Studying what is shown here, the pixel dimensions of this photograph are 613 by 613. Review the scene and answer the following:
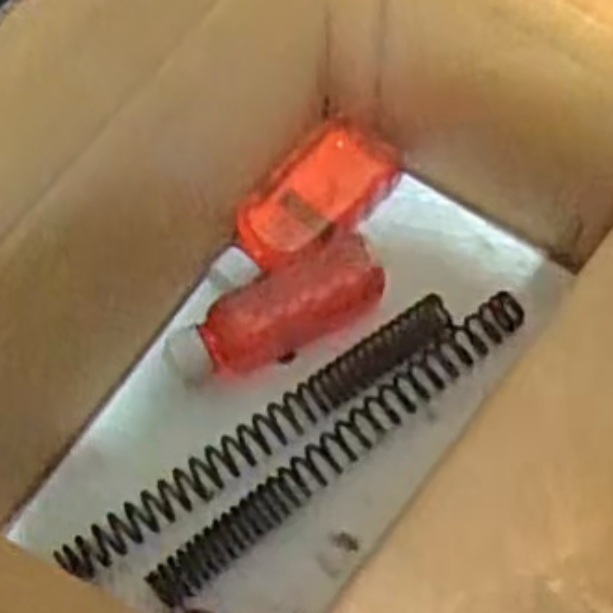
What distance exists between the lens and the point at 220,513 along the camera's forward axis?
1.997ft

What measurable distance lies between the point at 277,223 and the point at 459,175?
0.10m

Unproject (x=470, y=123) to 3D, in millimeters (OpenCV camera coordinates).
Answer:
(84, -93, 632)

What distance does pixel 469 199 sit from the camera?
27.03 inches

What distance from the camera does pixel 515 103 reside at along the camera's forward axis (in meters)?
0.59

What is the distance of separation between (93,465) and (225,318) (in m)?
0.10

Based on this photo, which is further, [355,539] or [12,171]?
[355,539]

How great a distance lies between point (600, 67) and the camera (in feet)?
1.75

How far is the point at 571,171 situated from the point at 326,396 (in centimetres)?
16.7

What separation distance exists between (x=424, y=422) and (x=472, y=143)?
5.86 inches

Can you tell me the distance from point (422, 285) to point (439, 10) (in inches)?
6.99

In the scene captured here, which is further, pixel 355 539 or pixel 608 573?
pixel 355 539

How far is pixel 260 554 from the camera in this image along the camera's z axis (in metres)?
0.60

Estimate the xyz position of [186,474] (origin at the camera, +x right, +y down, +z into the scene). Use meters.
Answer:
(-0.062, 0.087, 0.609)

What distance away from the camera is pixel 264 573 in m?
0.60

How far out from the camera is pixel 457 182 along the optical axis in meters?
0.68

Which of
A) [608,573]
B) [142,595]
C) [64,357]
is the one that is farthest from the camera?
[64,357]

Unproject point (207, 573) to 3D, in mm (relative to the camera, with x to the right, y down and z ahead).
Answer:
(-51, 136, 596)

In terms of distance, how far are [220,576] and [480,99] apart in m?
0.27

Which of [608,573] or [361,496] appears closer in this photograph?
[608,573]

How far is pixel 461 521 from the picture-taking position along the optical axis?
420 mm

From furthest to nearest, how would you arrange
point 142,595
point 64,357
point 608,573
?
point 64,357 → point 142,595 → point 608,573

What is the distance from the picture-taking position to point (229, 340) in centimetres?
62.4
